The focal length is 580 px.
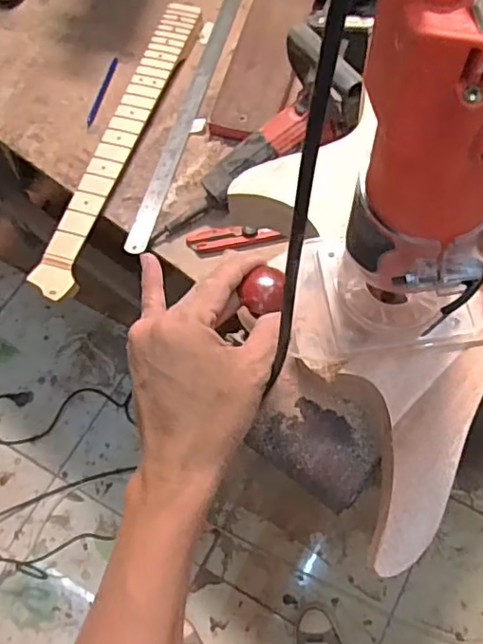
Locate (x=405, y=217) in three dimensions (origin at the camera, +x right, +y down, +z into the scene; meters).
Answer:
(0.077, -0.049, 0.269)

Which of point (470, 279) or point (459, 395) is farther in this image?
point (459, 395)

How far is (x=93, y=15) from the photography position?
3.119 ft

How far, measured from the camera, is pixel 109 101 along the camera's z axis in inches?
34.72

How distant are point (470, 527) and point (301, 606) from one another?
1.323 ft

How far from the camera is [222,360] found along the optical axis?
1.063ft

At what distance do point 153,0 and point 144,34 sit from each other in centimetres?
8.0

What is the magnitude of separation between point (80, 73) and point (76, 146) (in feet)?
0.465

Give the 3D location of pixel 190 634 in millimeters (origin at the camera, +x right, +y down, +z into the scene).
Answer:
(-105, 639, 1178)

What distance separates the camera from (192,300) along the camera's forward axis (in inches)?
12.98

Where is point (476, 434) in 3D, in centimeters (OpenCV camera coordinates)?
(54.6, 26.2, 133.6)

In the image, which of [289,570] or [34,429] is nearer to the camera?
[289,570]

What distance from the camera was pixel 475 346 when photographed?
37.2 cm

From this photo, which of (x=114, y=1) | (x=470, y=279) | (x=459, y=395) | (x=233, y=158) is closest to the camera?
(x=470, y=279)

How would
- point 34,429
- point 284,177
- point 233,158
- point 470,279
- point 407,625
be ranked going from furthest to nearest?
1. point 34,429
2. point 407,625
3. point 233,158
4. point 284,177
5. point 470,279

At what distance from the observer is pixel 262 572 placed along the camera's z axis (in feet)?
4.083

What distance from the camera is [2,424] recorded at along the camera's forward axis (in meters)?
1.395

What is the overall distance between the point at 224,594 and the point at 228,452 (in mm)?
1039

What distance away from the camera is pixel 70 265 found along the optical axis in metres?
0.752

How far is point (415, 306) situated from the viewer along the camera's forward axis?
0.377 m

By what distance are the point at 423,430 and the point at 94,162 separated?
0.631 metres

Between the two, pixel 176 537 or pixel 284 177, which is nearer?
pixel 176 537

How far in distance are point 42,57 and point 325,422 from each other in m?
0.804
